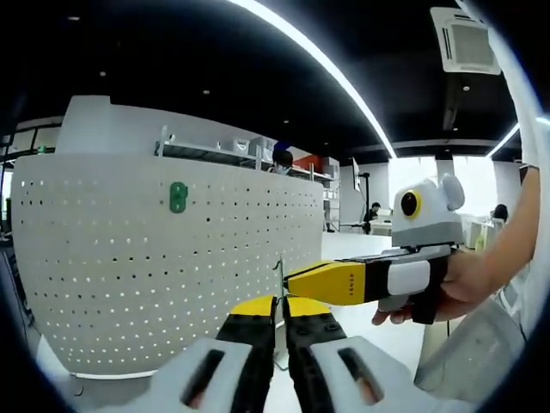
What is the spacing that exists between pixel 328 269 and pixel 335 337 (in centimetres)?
4.9

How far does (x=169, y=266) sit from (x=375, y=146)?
5419 millimetres

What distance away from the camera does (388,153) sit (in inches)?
180.25

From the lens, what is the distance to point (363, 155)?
4.98m

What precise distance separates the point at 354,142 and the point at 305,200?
4697 millimetres

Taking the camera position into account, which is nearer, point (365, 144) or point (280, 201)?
point (280, 201)

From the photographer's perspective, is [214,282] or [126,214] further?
[214,282]

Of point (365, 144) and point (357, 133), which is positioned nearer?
point (357, 133)

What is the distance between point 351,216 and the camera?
16.506 feet

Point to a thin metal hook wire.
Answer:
(282, 285)

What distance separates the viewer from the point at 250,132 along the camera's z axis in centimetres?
340.4

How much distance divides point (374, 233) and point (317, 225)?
10.949ft

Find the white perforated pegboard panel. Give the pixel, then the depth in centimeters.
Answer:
(129,266), 18.0 centimeters

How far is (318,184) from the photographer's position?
0.50 m

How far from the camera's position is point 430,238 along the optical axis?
0.367ft

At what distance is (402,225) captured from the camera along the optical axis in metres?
0.15

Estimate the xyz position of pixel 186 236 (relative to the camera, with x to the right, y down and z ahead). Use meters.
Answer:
(-0.136, 0.039, 0.247)

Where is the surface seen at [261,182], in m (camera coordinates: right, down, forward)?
(-0.030, -0.053, 0.351)

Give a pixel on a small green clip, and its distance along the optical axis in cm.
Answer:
(177,195), 23.5 cm

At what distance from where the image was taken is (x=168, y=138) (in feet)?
6.02
